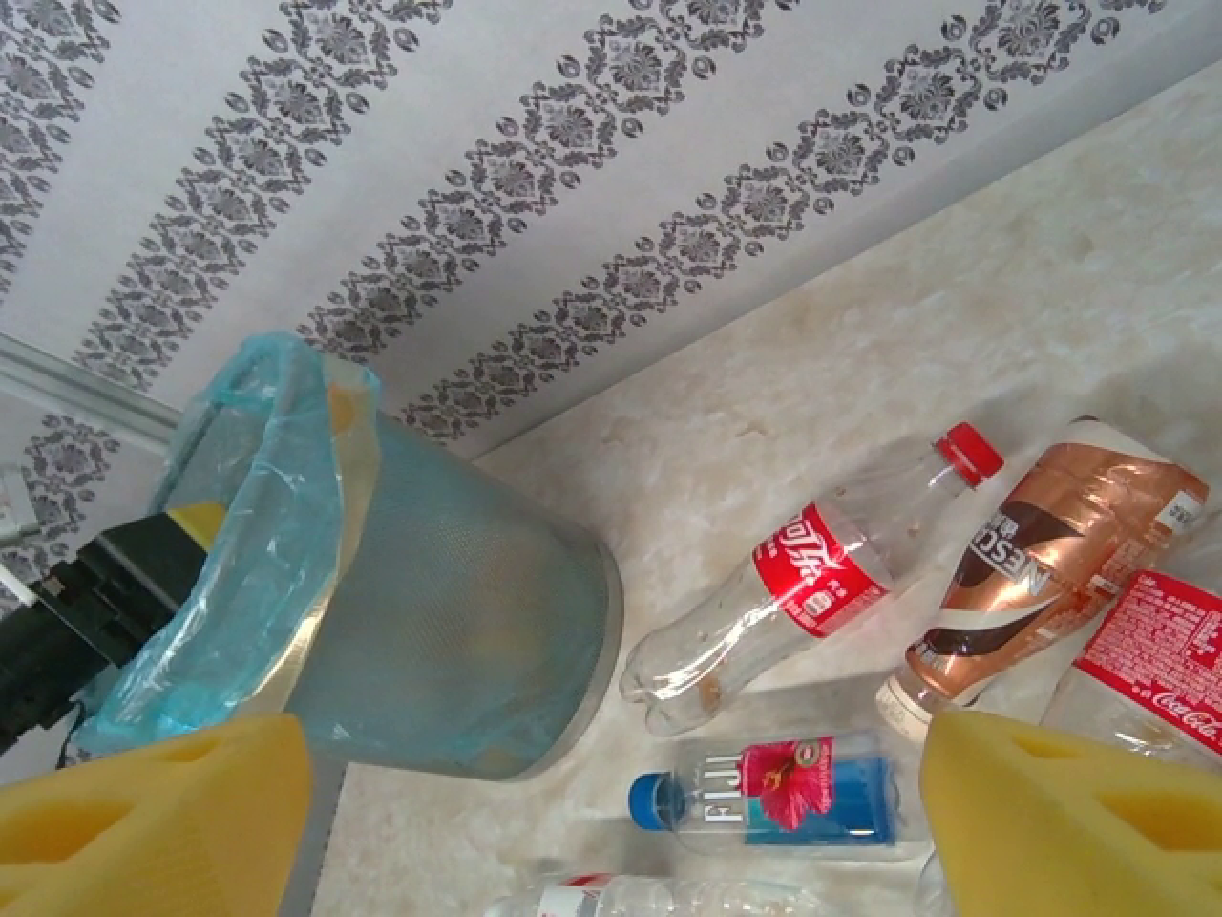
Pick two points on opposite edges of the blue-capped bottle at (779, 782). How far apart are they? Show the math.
Actual size ≈ 4.8 cm
Opposite edges: (779, 740), (779, 847)
Apparent size = 847 - 740 = 107 px
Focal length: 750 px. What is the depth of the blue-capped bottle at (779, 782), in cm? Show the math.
Depth = focal length * actual size / apparent size = 750 * 4.8 / 107 = 33.6 cm
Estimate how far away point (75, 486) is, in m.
0.737
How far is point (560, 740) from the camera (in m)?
0.532
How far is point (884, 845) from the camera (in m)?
0.339
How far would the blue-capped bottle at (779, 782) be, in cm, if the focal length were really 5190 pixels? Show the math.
Depth = focal length * actual size / apparent size = 5190 * 4.8 / 107 = 232.8 cm
